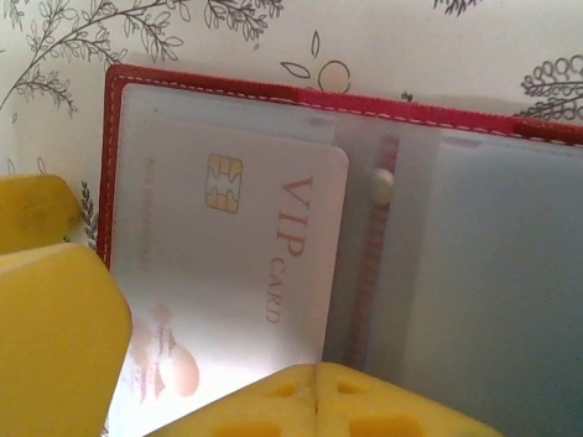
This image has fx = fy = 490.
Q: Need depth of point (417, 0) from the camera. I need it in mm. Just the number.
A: 85
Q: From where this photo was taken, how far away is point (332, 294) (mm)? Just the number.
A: 96
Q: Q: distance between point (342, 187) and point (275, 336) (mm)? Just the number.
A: 35
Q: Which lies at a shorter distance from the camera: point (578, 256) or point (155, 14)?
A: point (578, 256)
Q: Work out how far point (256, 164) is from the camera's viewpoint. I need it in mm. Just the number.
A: 100
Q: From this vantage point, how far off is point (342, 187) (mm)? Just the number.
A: 90
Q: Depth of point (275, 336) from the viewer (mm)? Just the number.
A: 101
